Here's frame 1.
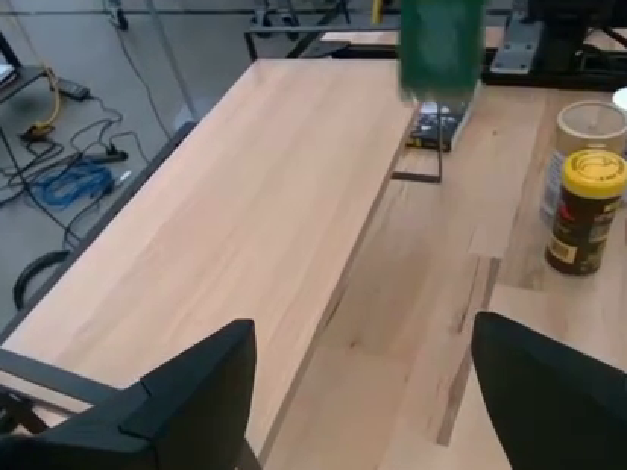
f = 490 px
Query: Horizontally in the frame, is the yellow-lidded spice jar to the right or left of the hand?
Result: right
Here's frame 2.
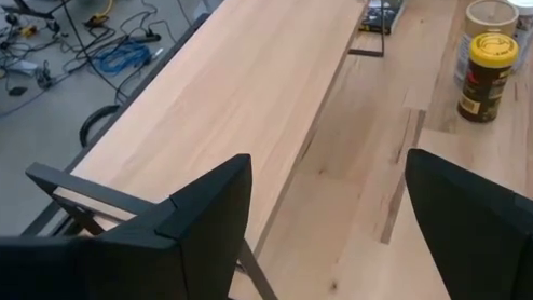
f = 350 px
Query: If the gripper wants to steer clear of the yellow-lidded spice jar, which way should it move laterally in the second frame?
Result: left
